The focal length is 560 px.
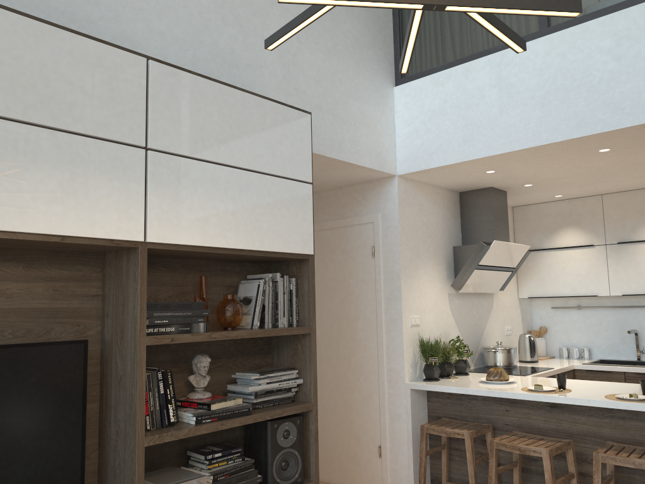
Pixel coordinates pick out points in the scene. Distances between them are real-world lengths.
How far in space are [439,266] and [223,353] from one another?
2.29 metres

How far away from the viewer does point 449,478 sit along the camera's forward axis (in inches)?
159

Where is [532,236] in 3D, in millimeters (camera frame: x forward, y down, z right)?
(5637, -60, 2120)

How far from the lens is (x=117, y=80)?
2.24 m

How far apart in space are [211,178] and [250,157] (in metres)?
0.27

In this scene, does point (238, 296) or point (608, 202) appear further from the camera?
point (608, 202)

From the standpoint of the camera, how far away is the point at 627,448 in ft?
10.2

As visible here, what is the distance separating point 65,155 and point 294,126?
126 centimetres

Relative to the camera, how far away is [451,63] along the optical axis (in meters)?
4.04

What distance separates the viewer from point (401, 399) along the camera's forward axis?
13.5ft

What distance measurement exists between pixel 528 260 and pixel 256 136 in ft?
12.6

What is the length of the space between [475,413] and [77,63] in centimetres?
331

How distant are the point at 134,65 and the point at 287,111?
88cm

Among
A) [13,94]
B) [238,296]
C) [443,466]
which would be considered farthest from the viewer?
[443,466]

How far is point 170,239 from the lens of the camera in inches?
92.5

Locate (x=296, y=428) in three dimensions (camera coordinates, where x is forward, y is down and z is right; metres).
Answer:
(2.84, 0.95, -0.13)

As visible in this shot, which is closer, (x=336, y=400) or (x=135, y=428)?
(x=135, y=428)

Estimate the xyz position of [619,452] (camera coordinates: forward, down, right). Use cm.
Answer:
(308, 116, 164)

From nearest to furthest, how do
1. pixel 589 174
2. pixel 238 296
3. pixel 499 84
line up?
pixel 238 296
pixel 499 84
pixel 589 174

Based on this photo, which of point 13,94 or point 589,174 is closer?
point 13,94

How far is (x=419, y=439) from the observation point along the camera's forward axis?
13.4ft

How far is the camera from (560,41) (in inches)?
138

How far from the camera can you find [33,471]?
2055mm
